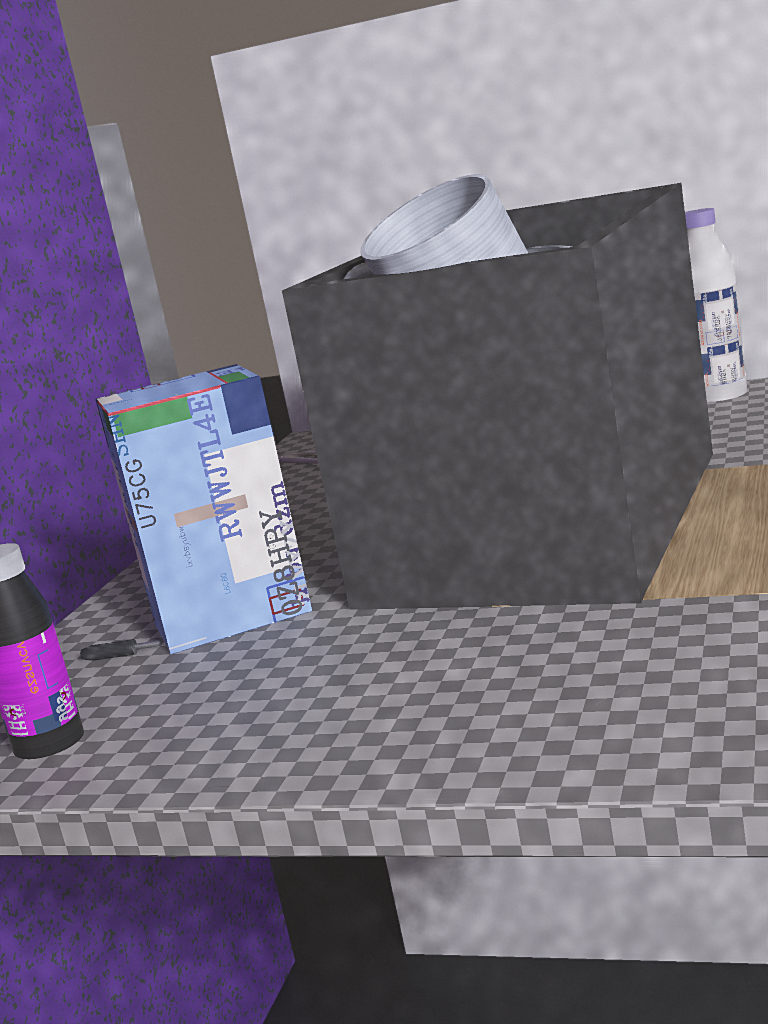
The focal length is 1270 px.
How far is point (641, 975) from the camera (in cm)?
152.6
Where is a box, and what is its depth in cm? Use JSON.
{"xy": [205, 505], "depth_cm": 83.1}
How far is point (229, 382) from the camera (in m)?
0.819
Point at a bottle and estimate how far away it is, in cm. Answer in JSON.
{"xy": [716, 308], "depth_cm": 116.6}
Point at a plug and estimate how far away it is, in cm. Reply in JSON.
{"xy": [115, 649], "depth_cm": 85.5}
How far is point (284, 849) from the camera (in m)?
0.635
